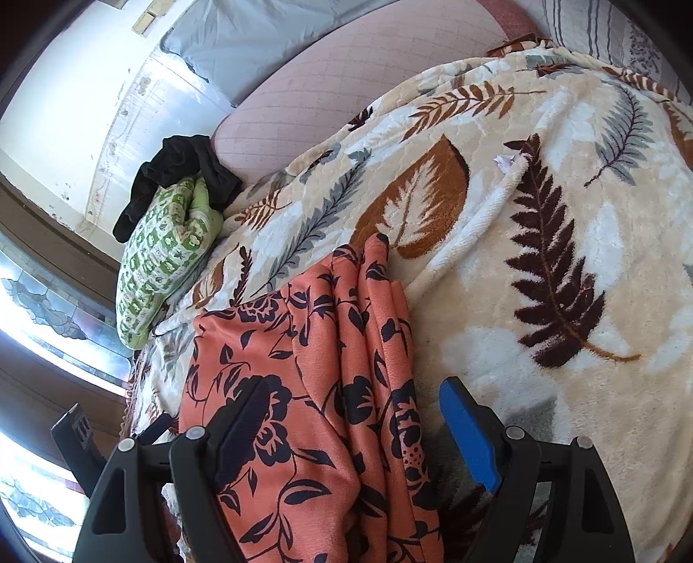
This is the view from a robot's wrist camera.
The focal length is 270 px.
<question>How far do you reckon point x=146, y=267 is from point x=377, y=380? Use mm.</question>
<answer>605 mm</answer>
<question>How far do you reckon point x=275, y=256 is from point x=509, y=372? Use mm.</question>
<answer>316 mm</answer>
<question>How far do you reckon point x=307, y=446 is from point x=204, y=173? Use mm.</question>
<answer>617 mm</answer>
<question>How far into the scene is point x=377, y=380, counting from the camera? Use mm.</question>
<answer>147 mm</answer>
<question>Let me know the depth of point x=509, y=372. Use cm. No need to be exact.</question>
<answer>13 cm</answer>
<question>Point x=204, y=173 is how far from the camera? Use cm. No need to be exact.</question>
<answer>49 cm</answer>
